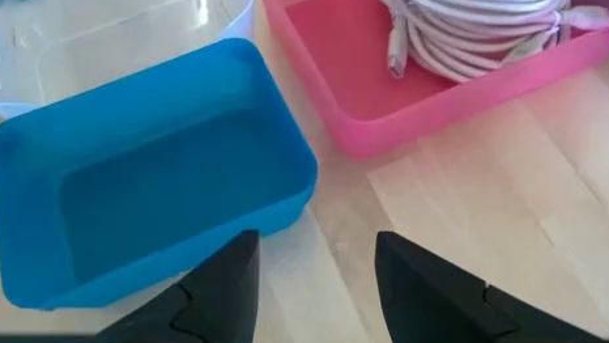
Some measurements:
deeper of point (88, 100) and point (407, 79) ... point (407, 79)
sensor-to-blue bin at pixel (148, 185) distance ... 12.4 in
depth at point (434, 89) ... 13.6 in
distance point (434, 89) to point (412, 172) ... 3.0 in
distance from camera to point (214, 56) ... 11.7 in
